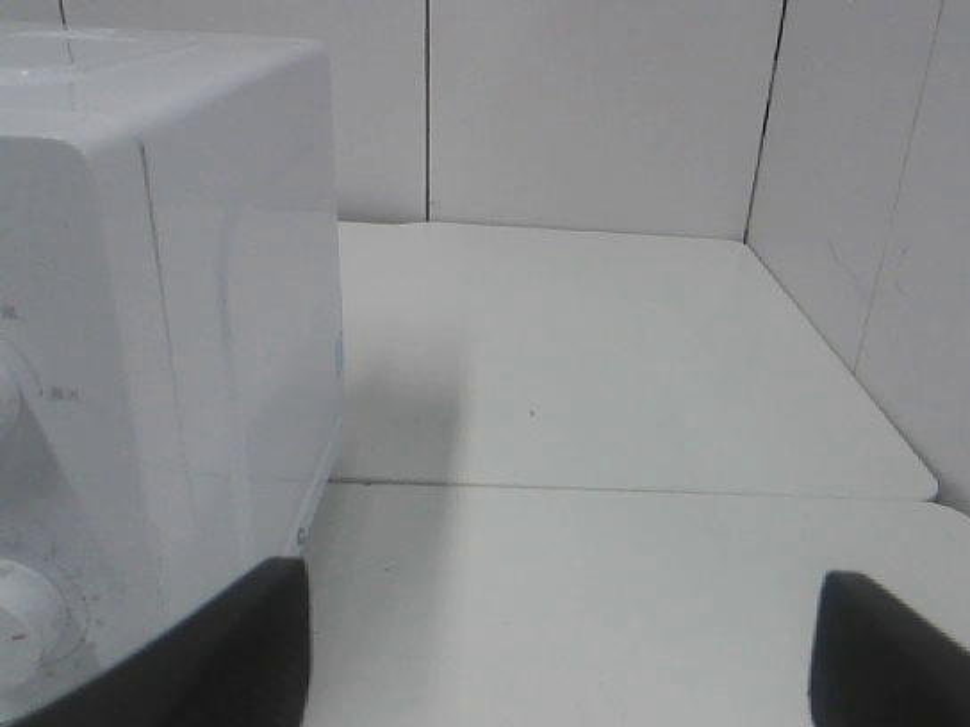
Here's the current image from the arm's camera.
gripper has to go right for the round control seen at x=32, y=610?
no
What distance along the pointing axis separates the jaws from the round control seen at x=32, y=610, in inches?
~4.8 in
